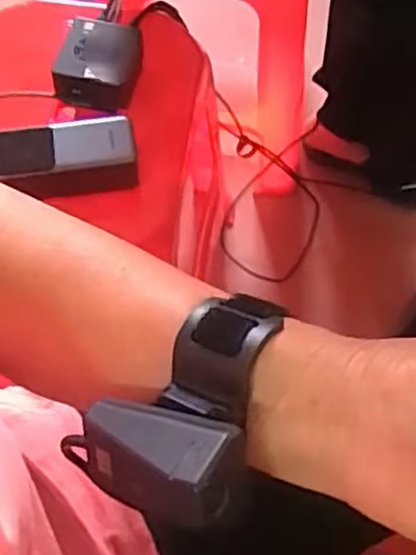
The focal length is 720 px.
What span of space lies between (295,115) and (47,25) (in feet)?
1.50

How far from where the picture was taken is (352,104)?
1064mm

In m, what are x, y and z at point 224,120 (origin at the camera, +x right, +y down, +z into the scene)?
(0.026, -0.235, 1.058)

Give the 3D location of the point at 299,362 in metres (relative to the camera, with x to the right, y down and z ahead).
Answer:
(0.034, 0.032, 0.285)

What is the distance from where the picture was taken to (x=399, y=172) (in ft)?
3.78

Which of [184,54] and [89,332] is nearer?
[89,332]

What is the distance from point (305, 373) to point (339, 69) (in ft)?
2.66

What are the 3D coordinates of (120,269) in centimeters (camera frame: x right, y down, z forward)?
(-4.0, -0.4, 32.5)

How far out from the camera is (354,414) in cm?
26.9

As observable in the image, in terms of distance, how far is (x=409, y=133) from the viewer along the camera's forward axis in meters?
1.08

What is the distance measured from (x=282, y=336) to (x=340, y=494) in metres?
0.06

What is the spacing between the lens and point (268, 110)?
1036 mm

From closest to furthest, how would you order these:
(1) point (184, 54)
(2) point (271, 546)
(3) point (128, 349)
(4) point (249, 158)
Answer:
(3) point (128, 349) → (2) point (271, 546) → (1) point (184, 54) → (4) point (249, 158)

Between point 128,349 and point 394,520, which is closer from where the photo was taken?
point 394,520

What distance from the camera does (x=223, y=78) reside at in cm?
136.9

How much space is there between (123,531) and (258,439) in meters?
0.20

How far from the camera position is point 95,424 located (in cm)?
29.1

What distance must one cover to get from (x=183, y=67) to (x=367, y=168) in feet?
1.58

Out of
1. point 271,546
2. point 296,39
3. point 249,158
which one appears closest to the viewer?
point 271,546

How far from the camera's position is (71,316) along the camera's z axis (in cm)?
32.1

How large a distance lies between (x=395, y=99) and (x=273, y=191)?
25.2 cm

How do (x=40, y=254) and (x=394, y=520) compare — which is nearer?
(x=394, y=520)

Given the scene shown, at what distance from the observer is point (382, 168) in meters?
1.16
